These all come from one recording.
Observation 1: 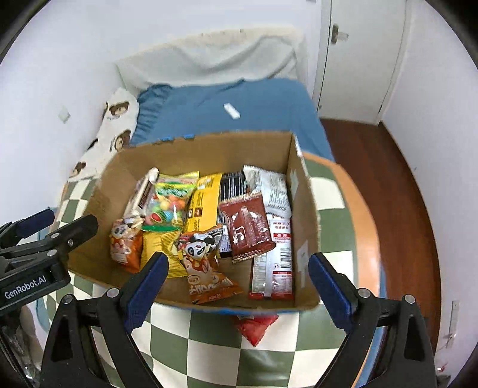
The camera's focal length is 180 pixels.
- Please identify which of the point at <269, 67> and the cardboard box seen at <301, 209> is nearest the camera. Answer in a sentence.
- Of the point at <269, 67> and the cardboard box seen at <301, 209>, the lower depth value goes to the cardboard box seen at <301, 209>.
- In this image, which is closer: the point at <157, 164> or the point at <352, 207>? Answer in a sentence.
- Comparing the point at <157, 164> and the point at <352, 207>, the smaller distance from the camera belongs to the point at <352, 207>.
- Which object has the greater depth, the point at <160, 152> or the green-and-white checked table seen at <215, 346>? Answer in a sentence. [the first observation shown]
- Looking at the point at <160, 152> and the green-and-white checked table seen at <215, 346>, the one further back is the point at <160, 152>.
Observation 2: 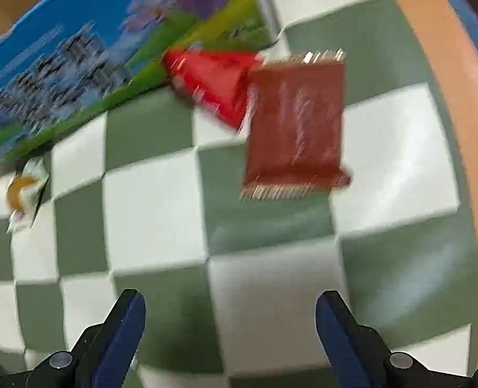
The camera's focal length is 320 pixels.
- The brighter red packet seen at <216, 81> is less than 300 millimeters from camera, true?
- yes
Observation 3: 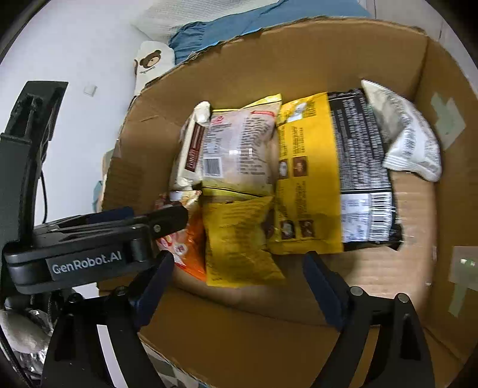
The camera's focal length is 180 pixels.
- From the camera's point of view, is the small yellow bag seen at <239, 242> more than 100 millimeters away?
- yes
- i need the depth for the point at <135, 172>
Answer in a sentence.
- The picture puts the point at <135, 172> at a depth of 177 millimeters.
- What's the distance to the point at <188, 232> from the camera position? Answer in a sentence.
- As far as I can tell, the point at <188, 232> is 155 millimeters from the camera.
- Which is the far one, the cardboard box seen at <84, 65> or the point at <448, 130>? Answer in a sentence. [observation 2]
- In terms of distance to the camera, between the cardboard box seen at <84, 65> and the point at <448, 130> the larger belongs to the cardboard box seen at <84, 65>.
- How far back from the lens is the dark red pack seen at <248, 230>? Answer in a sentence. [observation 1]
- The camera is separated from the dark red pack seen at <248, 230> by 236 millimeters.
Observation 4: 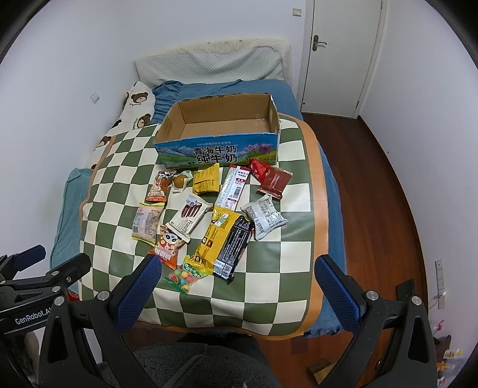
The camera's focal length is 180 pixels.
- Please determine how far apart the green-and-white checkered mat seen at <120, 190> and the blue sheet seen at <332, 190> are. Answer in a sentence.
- distance from the green-and-white checkered mat seen at <120, 190> to the blue sheet seen at <332, 190> is roughly 654 millimeters
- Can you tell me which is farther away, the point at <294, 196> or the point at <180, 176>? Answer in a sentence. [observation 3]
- Of the point at <294, 196> and the point at <180, 176>, the one farther from the camera is the point at <180, 176>.
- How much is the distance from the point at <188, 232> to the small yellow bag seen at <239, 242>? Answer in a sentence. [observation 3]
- Measured point to point, the point at <188, 232> and the small yellow bag seen at <239, 242> are 48 millimeters apart.
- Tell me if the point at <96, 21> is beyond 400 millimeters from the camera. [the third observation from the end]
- no
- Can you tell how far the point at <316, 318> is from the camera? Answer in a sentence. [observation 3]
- The point at <316, 318> lies at roughly 128 millimeters from the camera.
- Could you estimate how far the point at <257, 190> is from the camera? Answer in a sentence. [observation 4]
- From the lens, the point at <257, 190> is about 483 millimeters away.
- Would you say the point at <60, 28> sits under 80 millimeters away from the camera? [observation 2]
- no
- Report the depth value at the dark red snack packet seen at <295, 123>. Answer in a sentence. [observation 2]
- In camera coordinates, the dark red snack packet seen at <295, 123> has a depth of 202 millimeters.
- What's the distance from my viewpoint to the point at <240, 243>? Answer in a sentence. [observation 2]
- The z-distance from the camera to the point at <240, 243> is 208 millimeters.
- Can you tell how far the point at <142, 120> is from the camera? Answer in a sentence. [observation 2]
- The camera is separated from the point at <142, 120> by 255 millimeters.
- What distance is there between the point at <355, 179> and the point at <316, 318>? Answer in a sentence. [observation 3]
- A straight line from the point at <355, 179> to the point at <316, 318> would be 119 millimeters long.
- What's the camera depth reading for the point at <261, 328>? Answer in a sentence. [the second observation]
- The depth of the point at <261, 328> is 192 millimeters.
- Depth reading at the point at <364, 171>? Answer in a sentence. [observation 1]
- The point at <364, 171> appears at a camera distance of 1208 millimeters.
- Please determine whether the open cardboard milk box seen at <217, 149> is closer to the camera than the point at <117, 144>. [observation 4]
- yes
